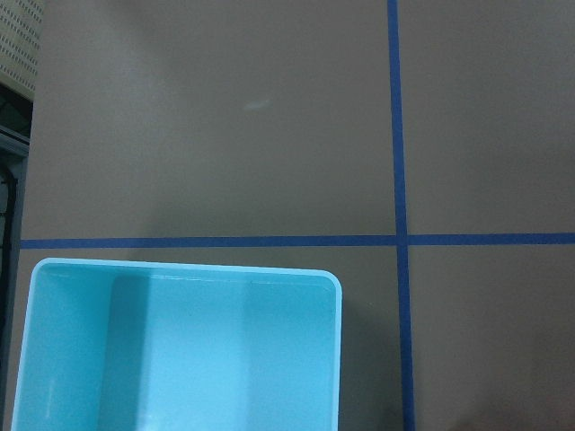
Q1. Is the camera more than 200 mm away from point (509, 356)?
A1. Yes

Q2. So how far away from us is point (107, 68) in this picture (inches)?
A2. 18.4 in

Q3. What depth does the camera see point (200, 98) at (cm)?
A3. 44.6 cm

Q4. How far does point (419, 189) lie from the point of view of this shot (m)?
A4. 0.402 m

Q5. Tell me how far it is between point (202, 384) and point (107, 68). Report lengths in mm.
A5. 355 mm

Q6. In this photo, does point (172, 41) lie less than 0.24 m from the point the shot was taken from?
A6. No

